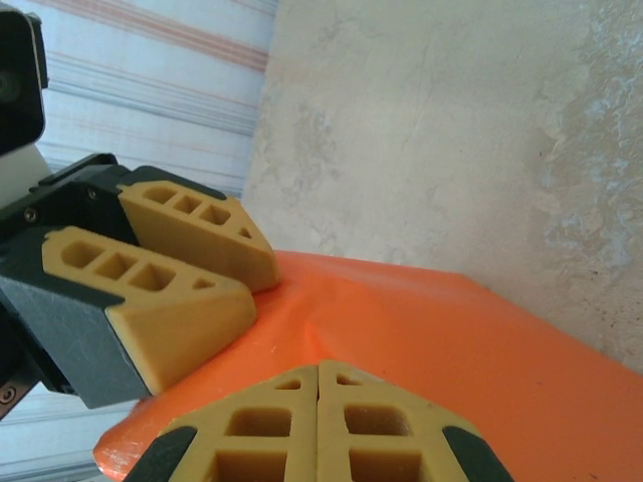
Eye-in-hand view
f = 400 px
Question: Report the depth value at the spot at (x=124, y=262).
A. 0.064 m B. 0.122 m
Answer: B

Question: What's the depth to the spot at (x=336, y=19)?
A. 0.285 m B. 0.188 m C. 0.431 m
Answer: C

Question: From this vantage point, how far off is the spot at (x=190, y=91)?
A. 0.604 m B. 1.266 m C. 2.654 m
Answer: A

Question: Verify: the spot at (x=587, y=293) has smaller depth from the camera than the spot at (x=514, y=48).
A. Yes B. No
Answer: A

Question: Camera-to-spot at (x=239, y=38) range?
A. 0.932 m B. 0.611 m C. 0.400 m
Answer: B

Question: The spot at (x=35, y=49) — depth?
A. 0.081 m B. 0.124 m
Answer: B

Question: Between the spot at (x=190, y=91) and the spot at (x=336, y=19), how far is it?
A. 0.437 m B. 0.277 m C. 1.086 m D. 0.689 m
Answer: B

